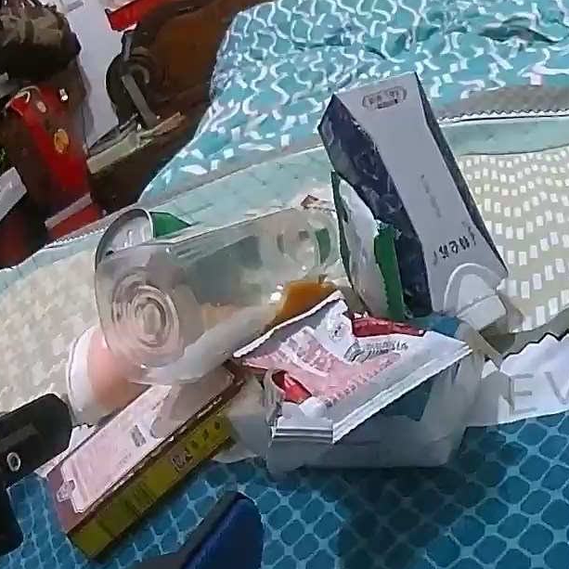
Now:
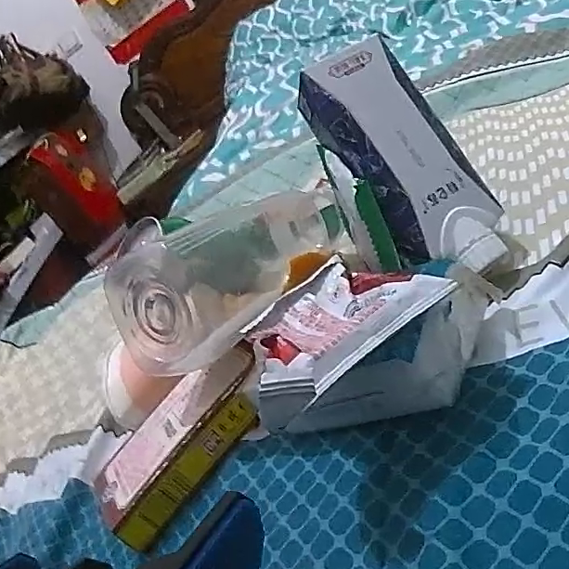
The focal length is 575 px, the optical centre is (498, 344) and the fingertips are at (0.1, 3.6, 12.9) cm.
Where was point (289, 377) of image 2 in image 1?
[306, 426]
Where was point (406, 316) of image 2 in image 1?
[419, 375]
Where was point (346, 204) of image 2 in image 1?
[356, 240]
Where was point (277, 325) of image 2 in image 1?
[272, 354]
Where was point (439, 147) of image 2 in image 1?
[457, 200]
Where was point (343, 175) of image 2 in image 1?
[362, 213]
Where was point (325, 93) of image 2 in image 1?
[354, 122]
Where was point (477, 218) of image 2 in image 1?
[483, 277]
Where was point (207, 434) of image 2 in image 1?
[178, 450]
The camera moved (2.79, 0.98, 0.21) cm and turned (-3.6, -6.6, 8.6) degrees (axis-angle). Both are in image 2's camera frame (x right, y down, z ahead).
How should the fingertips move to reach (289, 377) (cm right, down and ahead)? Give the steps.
Match in image 1: (306, 426)
Lens distortion: small
With the camera's turn undone = (306, 426) rotated by (3.6, 6.6, -8.6) degrees = (389, 409)
Shift in x = 389 - 289 = 100 px
Pixels from centre = 389 - 498 = -109 px
Depth = (focal length × move right - pixels from centre × move ahead) / shift = (575 × 2.79 - (-109) × 0.21) / 100 = (1604.25 - (-22.89)) / 100 = 1627.14 / 100 = 16.3 cm
Right of the camera ≈ -6.2 cm
Down from the camera ≈ 1.0 cm
From the fingertips = (right, down, depth) - fingertips = (-6.2, 1.0, 16.3) - (0.1, 3.6, 12.9) = (-6.3, -2.6, 3.4) cm
If I closed now, would that point be between the fingertips? no
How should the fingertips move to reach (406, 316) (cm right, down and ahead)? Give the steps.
Match in image 1: (419, 375)
Lens distortion: small
With the camera's turn undone = (419, 375) rotated by (3.6, 6.6, -8.6) degrees = (488, 345)
Shift in x = 488 - 406 = 82 px
Pixels from centre = 488 - 498 = -10 px
Depth = (focal length × move right - pixels from centre × move ahead) / shift = (575 × 2.79 - (-10) × 0.21) / 82 = (1604.25 - (-2.1)) / 82 = 1606.35 / 82 = 19.6 cm
Right of the camera = (x - centre x) × depth / focal length = (406 - 498) × 19.6 / 575 = -3.1 cm
Down from the camera = (y - centre y) × depth / focal length = (316 - 344) × 19.6 / 575 = -1.0 cm
From the fingertips = (right, down, depth) - fingertips = (-3.1, -1.0, 19.6) - (0.1, 3.6, 12.9) = (-3.2, -4.6, 6.7) cm
If I closed now, would that point be between the fingertips? no
